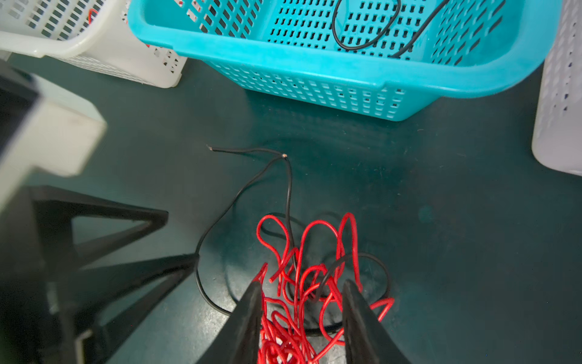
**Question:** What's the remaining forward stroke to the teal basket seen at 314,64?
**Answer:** 6.1 cm

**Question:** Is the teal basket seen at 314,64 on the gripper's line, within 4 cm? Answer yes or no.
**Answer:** No

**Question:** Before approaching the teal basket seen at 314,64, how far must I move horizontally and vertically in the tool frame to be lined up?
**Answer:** Right: 0.9 cm and up: 8.8 cm

